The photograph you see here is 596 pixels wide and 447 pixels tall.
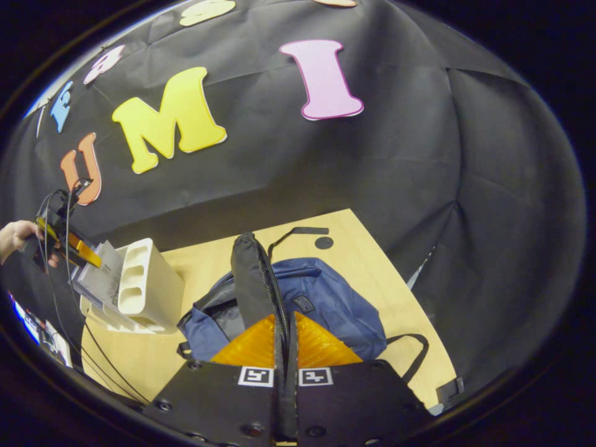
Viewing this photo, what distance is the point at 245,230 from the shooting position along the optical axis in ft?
2.343

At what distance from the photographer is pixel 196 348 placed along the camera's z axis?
1.036 feet

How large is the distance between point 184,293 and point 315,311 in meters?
0.413

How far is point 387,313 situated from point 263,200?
0.504 metres

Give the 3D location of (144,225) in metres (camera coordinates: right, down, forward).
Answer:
(-0.583, -0.010, 0.628)

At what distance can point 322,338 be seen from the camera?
9.8 cm

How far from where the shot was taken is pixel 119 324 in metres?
0.350

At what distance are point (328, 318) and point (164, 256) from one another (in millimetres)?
700

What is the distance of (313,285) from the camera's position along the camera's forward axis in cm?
42.7

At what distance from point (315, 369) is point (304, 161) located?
575 mm

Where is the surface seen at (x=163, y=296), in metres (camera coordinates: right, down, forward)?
(-0.337, 0.201, 0.402)

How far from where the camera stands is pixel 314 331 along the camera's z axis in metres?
0.107

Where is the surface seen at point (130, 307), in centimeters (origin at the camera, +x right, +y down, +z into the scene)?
(-39.4, 21.2, 31.8)

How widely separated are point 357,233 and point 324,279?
0.828ft

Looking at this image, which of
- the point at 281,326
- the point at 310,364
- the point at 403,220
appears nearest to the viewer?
the point at 310,364

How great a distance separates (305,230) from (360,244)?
0.189 meters

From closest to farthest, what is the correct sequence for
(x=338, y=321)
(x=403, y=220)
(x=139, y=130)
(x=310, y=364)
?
(x=310, y=364), (x=338, y=321), (x=139, y=130), (x=403, y=220)

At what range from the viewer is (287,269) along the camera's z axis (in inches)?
19.04

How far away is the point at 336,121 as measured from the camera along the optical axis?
19.38 inches

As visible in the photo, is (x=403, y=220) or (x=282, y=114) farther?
(x=403, y=220)

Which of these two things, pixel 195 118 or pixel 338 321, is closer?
pixel 338 321

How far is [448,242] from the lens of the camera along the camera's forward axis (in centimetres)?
64.0

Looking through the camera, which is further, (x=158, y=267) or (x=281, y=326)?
(x=158, y=267)
